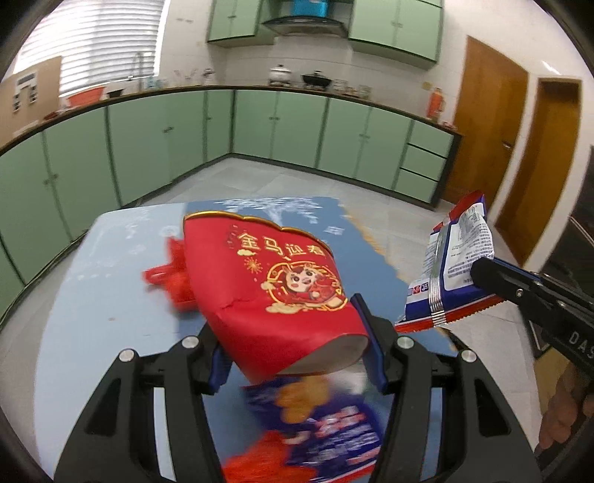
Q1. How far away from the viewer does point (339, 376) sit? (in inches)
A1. 7.0 inches, roughly.

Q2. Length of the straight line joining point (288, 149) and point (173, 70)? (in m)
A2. Estimated: 1.467 metres.

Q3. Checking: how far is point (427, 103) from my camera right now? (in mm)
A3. Estimated at 1739 millimetres.

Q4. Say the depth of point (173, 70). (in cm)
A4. It's roughly 147.3 centimetres from the lens.

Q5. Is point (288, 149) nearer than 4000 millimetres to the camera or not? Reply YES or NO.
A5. YES

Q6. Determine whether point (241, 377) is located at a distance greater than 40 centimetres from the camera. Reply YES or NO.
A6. NO

